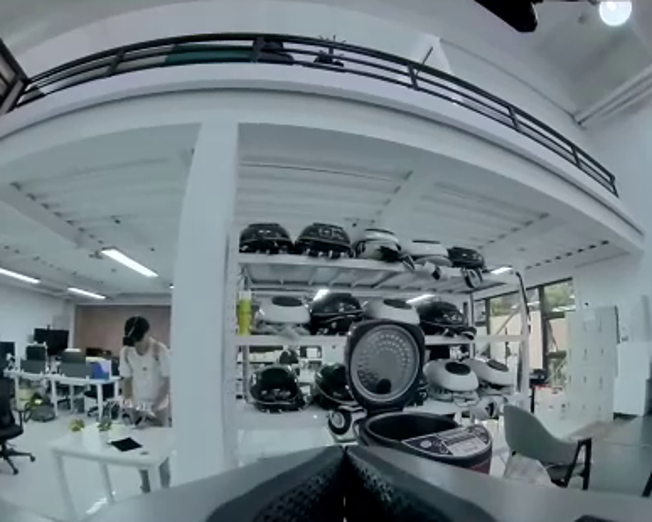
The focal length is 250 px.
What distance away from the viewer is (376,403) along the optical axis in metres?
0.654

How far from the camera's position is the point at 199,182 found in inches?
50.75

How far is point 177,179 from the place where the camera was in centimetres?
228.2

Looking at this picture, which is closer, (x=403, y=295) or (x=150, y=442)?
(x=150, y=442)

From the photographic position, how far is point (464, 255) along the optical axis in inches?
65.92

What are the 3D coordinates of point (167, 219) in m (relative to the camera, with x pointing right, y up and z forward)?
(-1.932, 0.578, 2.962)

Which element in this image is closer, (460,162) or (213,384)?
(213,384)

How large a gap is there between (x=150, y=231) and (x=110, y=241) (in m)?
0.828

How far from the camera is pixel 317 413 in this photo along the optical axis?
1235mm

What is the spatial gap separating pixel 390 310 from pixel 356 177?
1470mm

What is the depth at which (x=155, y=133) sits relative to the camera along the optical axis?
1.429 m

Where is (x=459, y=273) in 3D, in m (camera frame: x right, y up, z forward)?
(0.833, -0.052, 1.500)

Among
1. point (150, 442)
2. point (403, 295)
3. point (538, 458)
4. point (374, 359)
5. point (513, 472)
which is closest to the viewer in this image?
point (374, 359)

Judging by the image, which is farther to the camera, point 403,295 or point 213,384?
point 403,295

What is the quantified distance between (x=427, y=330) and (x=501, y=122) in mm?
2488

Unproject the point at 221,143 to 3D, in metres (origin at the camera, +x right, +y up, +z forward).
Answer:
(-0.573, 0.669, 1.384)

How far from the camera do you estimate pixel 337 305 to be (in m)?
1.363

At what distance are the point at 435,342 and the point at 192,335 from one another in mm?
1306

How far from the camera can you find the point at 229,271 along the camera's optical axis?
128.1cm

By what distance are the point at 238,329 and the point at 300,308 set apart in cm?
34.6

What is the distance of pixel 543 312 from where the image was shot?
14.232 ft

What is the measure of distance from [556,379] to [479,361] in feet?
13.326

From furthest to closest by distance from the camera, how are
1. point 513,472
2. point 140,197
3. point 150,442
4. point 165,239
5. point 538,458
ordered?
point 165,239 → point 140,197 → point 150,442 → point 513,472 → point 538,458
